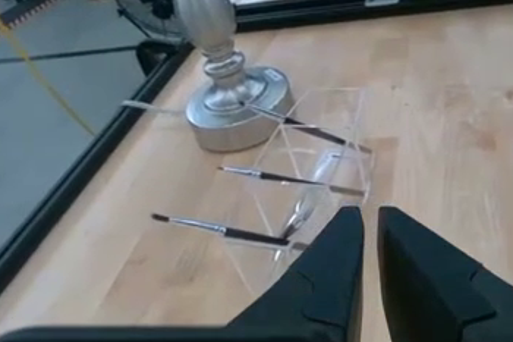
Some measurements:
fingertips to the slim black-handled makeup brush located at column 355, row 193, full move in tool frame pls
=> 0.022 m to the right; 0.141 m down; 0.300 m forward
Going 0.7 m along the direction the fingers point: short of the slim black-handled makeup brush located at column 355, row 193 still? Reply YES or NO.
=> NO
